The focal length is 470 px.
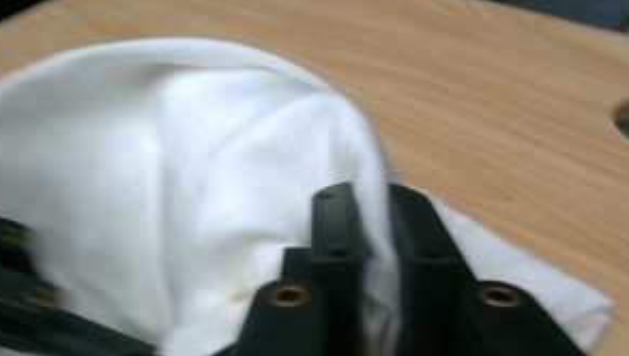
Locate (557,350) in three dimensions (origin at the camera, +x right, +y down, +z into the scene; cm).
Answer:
(3.1, 2.2, 5.8)

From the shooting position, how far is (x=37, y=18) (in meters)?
0.478

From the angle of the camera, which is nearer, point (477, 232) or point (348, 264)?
point (348, 264)

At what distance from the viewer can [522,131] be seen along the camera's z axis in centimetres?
27.9

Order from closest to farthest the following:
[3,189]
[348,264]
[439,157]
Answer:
[348,264], [3,189], [439,157]

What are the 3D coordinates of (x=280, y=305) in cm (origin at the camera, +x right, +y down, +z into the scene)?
(-0.5, 1.9, 6.8)

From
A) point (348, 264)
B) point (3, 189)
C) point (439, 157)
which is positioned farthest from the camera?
point (439, 157)

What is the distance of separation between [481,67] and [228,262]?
257 millimetres

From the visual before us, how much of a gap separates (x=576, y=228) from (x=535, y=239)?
0.072 feet

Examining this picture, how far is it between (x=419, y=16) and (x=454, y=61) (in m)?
0.073

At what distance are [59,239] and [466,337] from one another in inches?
6.97

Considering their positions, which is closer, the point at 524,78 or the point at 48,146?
the point at 48,146

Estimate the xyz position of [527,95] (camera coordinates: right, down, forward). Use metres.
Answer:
(0.138, -0.053, 0.303)

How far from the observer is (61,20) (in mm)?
465

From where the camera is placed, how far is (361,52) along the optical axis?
36.1 centimetres

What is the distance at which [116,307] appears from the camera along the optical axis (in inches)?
7.44

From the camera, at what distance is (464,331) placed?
0.067 metres

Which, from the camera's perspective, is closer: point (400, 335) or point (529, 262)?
point (400, 335)

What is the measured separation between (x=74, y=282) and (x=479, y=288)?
0.575 ft

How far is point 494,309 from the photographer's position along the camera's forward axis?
0.066m

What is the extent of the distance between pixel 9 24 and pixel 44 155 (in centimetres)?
37.7

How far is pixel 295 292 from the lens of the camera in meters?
0.072

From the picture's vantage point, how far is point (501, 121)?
0.288 metres
